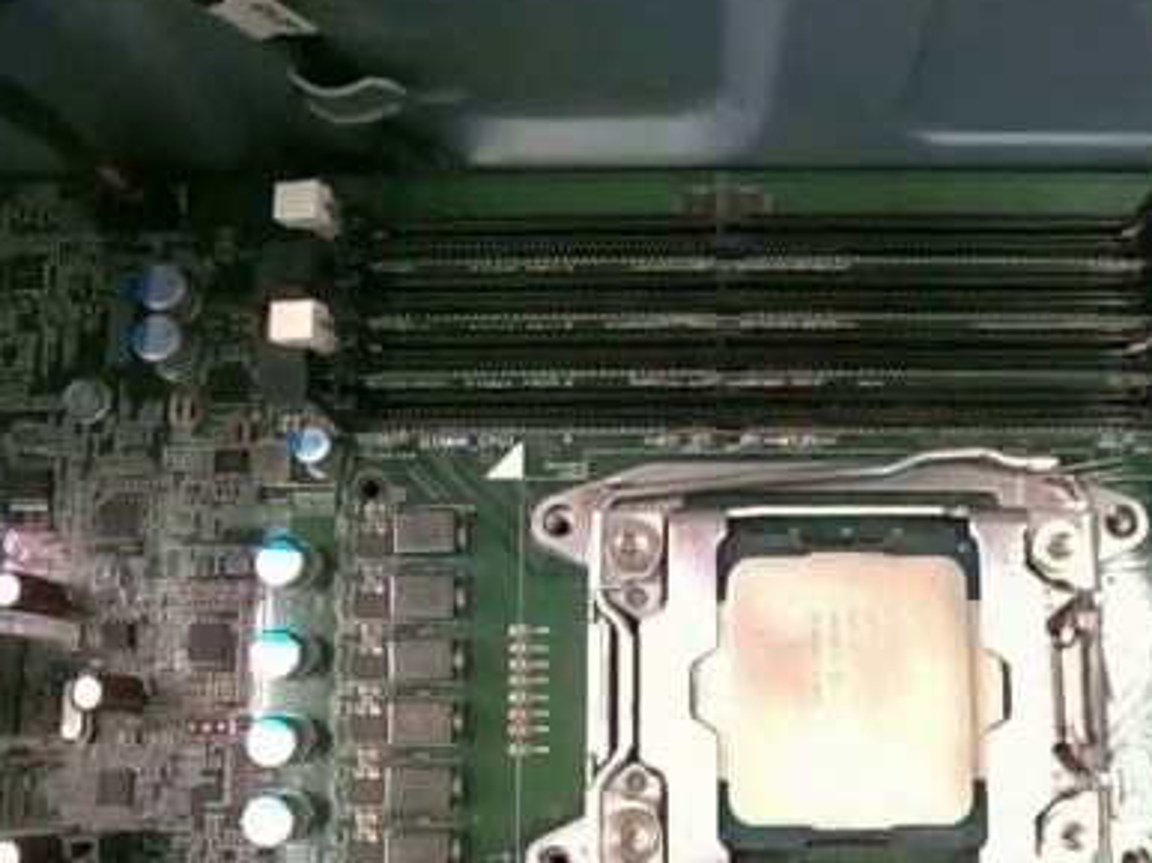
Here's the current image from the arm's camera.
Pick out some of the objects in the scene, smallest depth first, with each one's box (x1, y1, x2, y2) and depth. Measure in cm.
- cylindrical capacitor: [69, 672, 149, 714]; 18.4 cm
- cylindrical capacitor: [239, 791, 316, 851]; 18.5 cm
- cylindrical capacitor: [245, 714, 319, 770]; 18.6 cm
- cylindrical capacitor: [248, 627, 319, 681]; 18.8 cm
- cylindrical capacitor: [254, 532, 325, 591]; 19.0 cm
- cylindrical capacitor: [289, 421, 346, 478]; 19.3 cm
- cylindrical capacitor: [128, 314, 200, 382]; 19.5 cm
- cylindrical capacitor: [131, 260, 200, 320]; 19.7 cm
- cylindrical capacitor: [60, 379, 113, 427]; 20.1 cm

